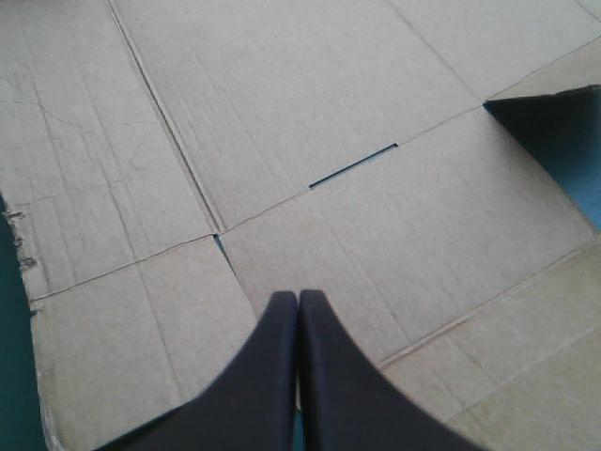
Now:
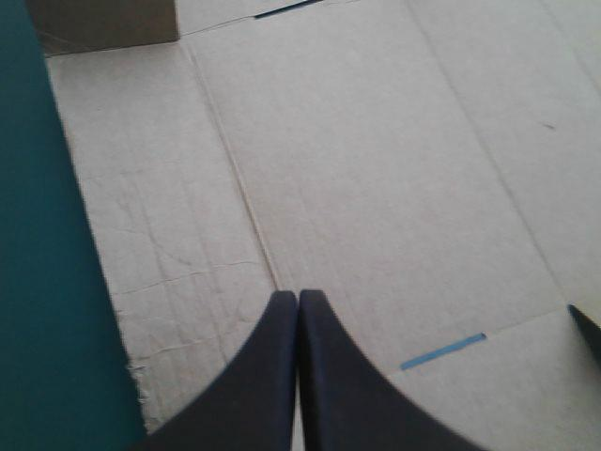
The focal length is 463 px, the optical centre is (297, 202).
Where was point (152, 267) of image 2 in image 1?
[40, 130]
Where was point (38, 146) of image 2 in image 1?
out of view
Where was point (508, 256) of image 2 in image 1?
[413, 72]
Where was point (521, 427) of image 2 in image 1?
[448, 219]
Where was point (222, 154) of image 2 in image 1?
[116, 32]
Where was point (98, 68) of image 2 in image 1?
out of view
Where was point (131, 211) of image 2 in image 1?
[22, 88]
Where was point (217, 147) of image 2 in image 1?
[112, 28]
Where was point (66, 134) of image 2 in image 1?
out of view
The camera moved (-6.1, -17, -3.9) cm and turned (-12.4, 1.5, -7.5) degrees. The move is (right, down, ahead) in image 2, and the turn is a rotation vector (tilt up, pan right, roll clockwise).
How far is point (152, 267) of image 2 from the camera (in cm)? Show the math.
In image 1: (40, 130)
Lens distortion: small
With the camera's turn undone = (40, 130) rotated by (12.4, -1.5, 7.5) degrees = (25, -17)
Shift in y = -17 − 267 = -284 px
Pixels from centre = -17 − 202 = -219 px
Depth = (focal length × move down − pixels from centre × move ahead) / shift = (463 × (-17) − (-219) × (-3.9)) / (-284) = (-7871 − 854.1) / (-284) = -8725.1 / (-284) = 30.7 cm
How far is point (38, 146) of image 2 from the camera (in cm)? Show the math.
In image 1: out of view, so can't triangulate
Estimated depth ≈ 33.2 cm
